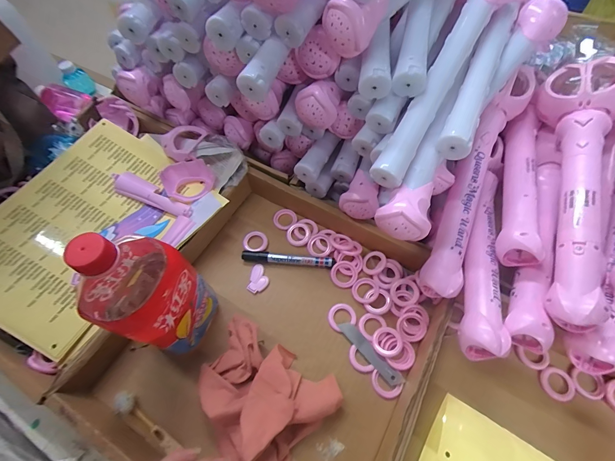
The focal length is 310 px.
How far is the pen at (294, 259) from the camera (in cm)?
44.9
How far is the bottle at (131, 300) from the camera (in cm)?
31.9
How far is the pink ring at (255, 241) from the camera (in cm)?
46.9
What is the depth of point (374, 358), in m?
0.388
